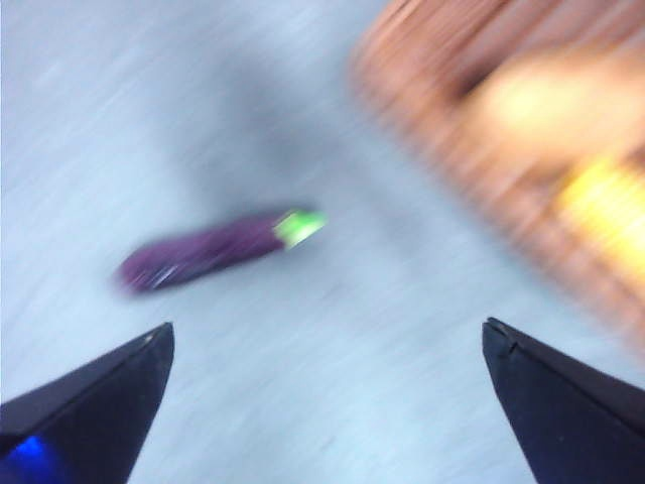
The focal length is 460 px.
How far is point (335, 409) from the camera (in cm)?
37.3
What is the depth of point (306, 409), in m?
0.374
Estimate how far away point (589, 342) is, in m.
0.371
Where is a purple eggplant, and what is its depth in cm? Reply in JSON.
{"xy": [171, 261], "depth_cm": 37.6}
